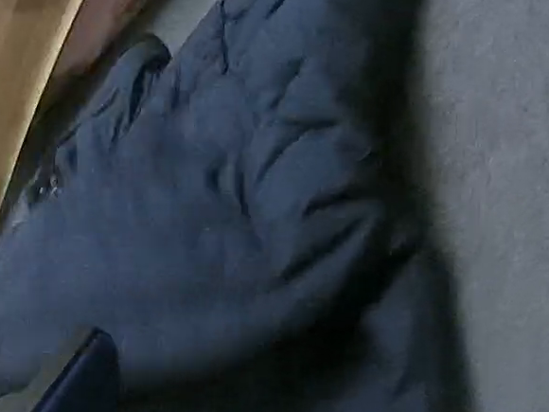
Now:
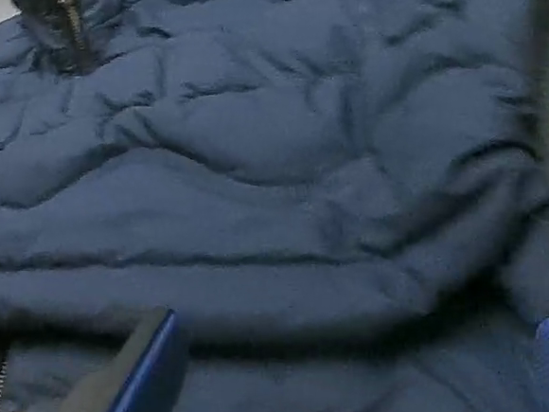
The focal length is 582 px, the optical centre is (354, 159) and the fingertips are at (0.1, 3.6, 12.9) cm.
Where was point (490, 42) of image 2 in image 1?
[314, 103]
